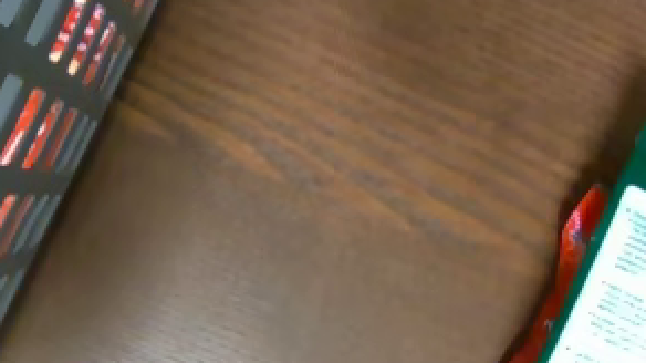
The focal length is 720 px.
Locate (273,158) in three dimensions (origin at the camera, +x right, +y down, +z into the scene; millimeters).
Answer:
(-25, -12, 372)

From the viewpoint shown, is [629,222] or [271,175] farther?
[271,175]

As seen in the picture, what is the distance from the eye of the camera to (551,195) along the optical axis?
0.374 m

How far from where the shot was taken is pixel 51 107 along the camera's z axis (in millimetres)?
248

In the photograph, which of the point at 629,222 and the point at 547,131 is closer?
the point at 629,222

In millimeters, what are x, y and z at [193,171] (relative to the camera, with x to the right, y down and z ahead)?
(-66, -5, 370)

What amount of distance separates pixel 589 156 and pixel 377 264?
0.126 metres

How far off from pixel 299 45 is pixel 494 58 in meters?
0.103

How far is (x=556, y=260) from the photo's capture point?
0.371 m

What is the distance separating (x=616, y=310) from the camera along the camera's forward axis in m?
0.319

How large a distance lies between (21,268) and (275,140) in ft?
0.444

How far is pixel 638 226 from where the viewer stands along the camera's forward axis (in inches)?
12.71

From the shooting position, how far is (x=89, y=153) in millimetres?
370

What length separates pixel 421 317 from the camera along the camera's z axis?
36.8cm

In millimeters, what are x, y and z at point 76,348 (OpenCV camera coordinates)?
(-124, 84, 363)

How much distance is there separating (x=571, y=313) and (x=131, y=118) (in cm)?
23.5

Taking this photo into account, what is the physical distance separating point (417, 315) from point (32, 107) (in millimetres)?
218

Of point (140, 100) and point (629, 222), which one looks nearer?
point (629, 222)

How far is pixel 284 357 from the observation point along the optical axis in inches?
14.35

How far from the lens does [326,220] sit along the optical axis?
37.0 cm

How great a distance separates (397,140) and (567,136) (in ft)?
0.296
